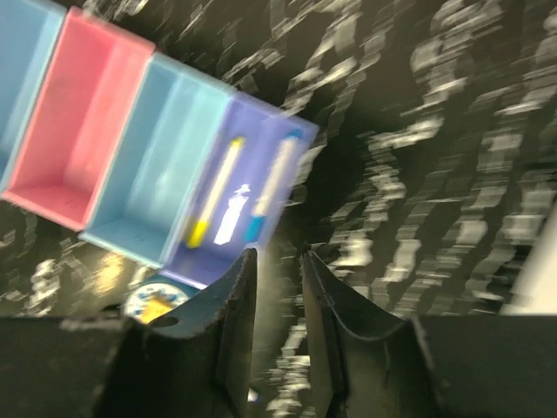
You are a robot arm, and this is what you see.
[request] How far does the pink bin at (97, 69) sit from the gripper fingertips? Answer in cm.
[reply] Distance is 30.8 centimetres.
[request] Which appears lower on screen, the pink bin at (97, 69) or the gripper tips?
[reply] In the photo, the gripper tips appear lower than the pink bin at (97, 69).
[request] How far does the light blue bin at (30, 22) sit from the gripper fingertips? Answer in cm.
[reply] Distance is 36.0 centimetres.
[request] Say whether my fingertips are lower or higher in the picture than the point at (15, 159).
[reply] In the picture, the fingertips appear lower than the point at (15, 159).
